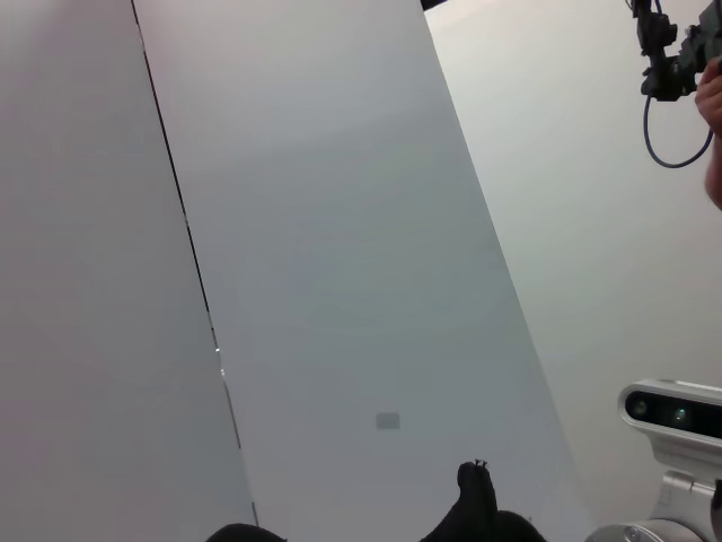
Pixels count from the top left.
pixel column 421, row 99 depth (from camera) ... 91.8cm
pixel column 27, row 388 depth (from camera) ... 60.7cm
pixel column 586, row 298 depth (from camera) ... 216.4cm
pixel column 182, row 131 depth (from camera) ... 100.0cm
pixel column 490, row 169 depth (from camera) ... 218.9cm
